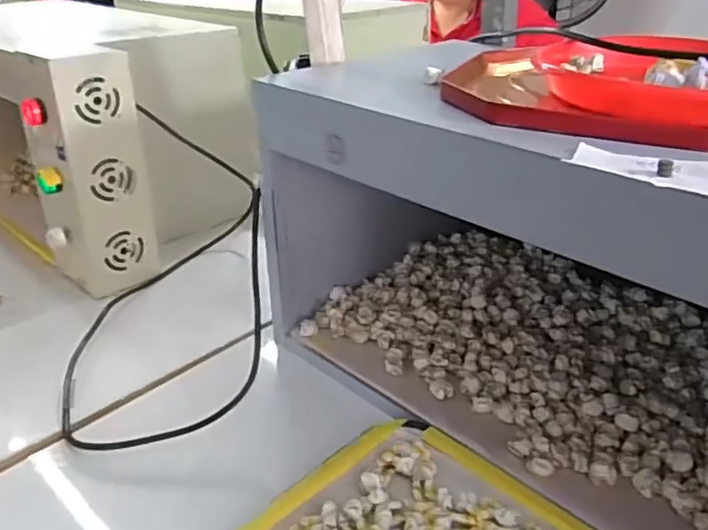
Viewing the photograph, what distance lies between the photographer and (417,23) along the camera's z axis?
105.0 centimetres

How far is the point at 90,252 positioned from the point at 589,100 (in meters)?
0.562

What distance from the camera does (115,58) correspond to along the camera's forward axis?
0.674 metres

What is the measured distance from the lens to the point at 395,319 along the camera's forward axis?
0.645 metres

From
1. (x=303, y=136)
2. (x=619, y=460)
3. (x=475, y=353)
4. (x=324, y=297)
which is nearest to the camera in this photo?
(x=619, y=460)

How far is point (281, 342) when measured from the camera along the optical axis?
66.4 centimetres

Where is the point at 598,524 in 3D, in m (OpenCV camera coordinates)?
(0.175, 0.184, 0.453)

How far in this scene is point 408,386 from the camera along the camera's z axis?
22.96 inches

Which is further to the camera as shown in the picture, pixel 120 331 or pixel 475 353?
pixel 120 331

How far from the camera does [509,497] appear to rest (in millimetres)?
475

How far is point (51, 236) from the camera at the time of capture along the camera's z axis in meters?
0.738

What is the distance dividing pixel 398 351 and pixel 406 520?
177 millimetres

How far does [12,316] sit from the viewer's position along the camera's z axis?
73.0 cm

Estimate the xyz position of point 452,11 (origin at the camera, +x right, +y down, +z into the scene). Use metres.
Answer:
(0.225, -0.577, 1.400)

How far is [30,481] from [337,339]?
28.4 centimetres

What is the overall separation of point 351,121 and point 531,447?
292 mm

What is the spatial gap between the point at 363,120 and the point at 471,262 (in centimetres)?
28.2

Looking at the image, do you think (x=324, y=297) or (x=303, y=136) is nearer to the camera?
(x=303, y=136)

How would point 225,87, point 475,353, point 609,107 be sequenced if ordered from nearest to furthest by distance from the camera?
1. point 609,107
2. point 475,353
3. point 225,87

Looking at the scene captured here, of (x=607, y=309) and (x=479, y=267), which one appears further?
(x=479, y=267)

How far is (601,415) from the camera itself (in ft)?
1.705

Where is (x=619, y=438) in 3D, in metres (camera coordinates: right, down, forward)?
(0.213, 0.138, 0.505)
